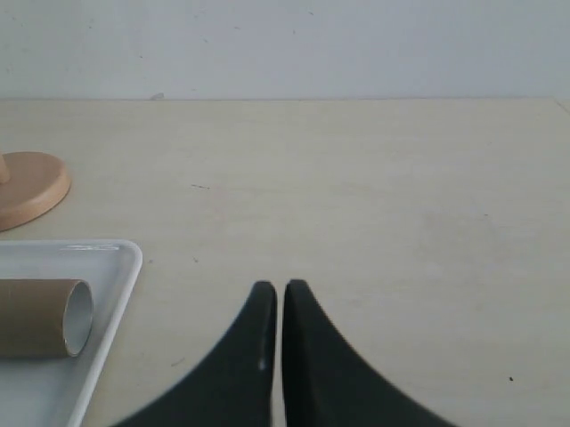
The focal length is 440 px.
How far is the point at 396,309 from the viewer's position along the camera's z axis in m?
0.340

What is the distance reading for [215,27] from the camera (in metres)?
0.614

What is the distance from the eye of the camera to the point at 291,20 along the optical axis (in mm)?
604

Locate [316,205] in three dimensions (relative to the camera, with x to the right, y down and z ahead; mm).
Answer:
(34, 10, 451)

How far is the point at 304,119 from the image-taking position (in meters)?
0.620

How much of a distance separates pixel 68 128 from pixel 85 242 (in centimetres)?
27.6

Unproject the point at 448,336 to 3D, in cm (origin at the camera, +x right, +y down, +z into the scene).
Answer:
(11.9, 10.2, 31.9)

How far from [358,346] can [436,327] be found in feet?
0.202

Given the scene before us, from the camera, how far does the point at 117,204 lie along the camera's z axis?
0.461 m

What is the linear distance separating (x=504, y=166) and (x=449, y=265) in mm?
193

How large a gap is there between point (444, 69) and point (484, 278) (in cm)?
37.8

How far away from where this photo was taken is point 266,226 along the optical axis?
0.426 metres

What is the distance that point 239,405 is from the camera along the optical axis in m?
0.063

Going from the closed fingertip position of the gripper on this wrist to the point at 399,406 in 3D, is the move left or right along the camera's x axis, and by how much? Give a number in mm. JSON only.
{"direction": "right", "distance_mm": 17}

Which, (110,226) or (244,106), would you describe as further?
(244,106)

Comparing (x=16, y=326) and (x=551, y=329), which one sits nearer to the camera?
(x=16, y=326)

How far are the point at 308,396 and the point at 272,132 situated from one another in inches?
21.01

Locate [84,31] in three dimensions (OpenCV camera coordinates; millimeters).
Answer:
(-282, -232, 626)

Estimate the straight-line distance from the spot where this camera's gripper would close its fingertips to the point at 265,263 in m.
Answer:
0.265

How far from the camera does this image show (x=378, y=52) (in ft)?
2.060

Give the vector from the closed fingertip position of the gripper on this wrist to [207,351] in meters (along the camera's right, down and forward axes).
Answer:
(-0.053, 0.079, 0.193)

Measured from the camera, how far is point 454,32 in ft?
1.991

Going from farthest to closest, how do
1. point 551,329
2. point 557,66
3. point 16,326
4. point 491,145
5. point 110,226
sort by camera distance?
1. point 557,66
2. point 491,145
3. point 110,226
4. point 551,329
5. point 16,326

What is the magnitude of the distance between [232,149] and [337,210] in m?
0.175

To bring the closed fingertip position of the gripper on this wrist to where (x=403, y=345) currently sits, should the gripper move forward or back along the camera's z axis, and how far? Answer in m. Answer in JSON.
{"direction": "forward", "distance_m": 0.193}

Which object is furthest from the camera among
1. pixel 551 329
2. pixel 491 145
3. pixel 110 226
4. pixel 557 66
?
pixel 557 66

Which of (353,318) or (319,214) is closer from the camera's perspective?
(353,318)
